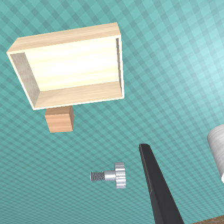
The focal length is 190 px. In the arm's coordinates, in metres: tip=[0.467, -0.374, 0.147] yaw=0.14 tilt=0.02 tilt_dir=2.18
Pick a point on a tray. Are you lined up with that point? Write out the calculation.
Tray: at (70, 66)
Where the gripper would land: (73, 61)
Error right in the picture ≈ -0.005 m
Error up in the picture ≈ -0.006 m
Picture right, in the arm's axes = (cos(yaw), sin(yaw)) = (cos(0.14), sin(0.14)) = (0.990, 0.140)
Picture up, in the arm's axes = (-sin(yaw), cos(yaw)) = (-0.140, 0.990)
Move = error right * picture right + error up * picture up = -0.005 * (0.990, 0.140) + (-0.006) * (-0.140, 0.990) = (-0.004, -0.007) m
Goal = tip + move = (0.467, -0.374) + (-0.004, -0.007) = (0.463, -0.381) m
Length of the move = sqrt((-0.004)^2 + (-0.007)^2) = 0.008 m
Lined up (within 0.02 m)? 0.008 < 0.02, so yes
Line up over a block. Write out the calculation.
Block: at (60, 118)
Where the gripper would land: (73, 61)
Error right in the picture ≈ -0.020 m
Error up in the picture ≈ -0.066 m
Picture right, in the arm's axes = (cos(yaw), sin(yaw)) = (cos(0.14), sin(0.14)) = (0.990, 0.140)
Picture up, in the arm's axes = (-sin(yaw), cos(yaw)) = (-0.140, 0.990)
Move = error right * picture right + error up * picture up = -0.020 * (0.990, 0.140) + (-0.066) * (-0.140, 0.990) = (-0.011, -0.068) m
Goal = tip + move = (0.467, -0.374) + (-0.011, -0.068) = (0.456, -0.442) m
Length of the move = sqrt((-0.011)^2 + (-0.068)^2) = 0.069 m
Lined up before moving (within 0.02 m)? 0.069 >= 0.02, so no
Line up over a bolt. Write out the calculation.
Bolt: at (112, 175)
Where the gripper would land: (73, 61)
Error right in the picture ≈ 0.056 m
Error up in the picture ≈ -0.209 m
Picture right, in the arm's axes = (cos(yaw), sin(yaw)) = (cos(0.14), sin(0.14)) = (0.990, 0.140)
Picture up, in the arm's axes = (-sin(yaw), cos(yaw)) = (-0.140, 0.990)
Move = error right * picture right + error up * picture up = 0.056 * (0.990, 0.140) + (-0.209) * (-0.140, 0.990) = (0.085, -0.199) m
Goal = tip + move = (0.467, -0.374) + (0.085, -0.199) = (0.552, -0.573) m
Length of the move = sqrt(0.085^2 + (-0.199)^2) = 0.216 m
Lined up before moving (within 0.02 m)? 0.216 >= 0.02, so no
